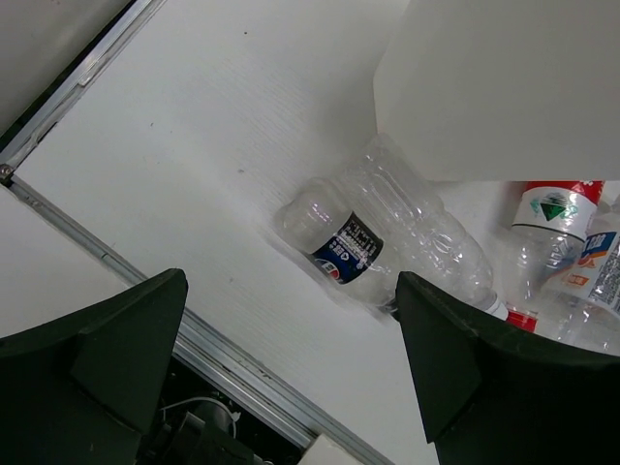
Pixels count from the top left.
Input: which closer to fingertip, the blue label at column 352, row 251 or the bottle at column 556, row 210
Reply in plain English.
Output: Nearer: the blue label
